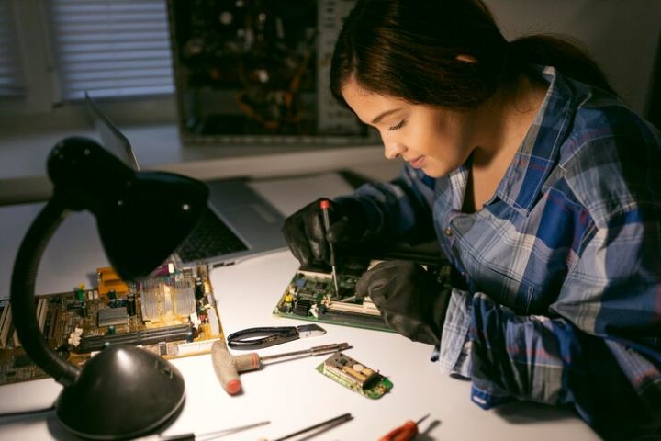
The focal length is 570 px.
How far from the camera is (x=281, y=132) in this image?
2035 millimetres

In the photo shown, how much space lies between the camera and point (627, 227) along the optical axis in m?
0.83

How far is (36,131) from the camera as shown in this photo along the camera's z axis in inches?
84.3

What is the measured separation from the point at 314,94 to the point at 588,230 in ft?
4.26

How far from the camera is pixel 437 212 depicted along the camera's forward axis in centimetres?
136

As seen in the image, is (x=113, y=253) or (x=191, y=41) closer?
(x=113, y=253)

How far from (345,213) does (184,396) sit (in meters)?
0.61

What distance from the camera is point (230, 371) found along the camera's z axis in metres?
0.91

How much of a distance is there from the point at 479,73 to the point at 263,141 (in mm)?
1176

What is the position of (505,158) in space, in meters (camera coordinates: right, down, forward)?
(0.36, -0.13, 1.17)

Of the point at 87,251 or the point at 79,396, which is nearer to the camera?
the point at 79,396

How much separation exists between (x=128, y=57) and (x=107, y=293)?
55.8 inches

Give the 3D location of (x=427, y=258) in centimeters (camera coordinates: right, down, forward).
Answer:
(21, 8, 126)

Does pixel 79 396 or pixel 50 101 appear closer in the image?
pixel 79 396

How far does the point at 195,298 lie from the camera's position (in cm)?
112

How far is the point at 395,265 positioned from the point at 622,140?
424 millimetres

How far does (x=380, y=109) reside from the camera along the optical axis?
1.00 metres

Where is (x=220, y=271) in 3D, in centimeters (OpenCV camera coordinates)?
(-25, 11, 127)

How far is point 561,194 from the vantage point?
3.11 feet

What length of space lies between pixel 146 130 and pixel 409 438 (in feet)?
5.81

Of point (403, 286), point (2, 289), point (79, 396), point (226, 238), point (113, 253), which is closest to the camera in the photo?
point (113, 253)

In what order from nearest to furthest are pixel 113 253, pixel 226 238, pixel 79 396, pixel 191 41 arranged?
pixel 113 253 < pixel 79 396 < pixel 226 238 < pixel 191 41

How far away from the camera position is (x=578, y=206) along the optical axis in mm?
917
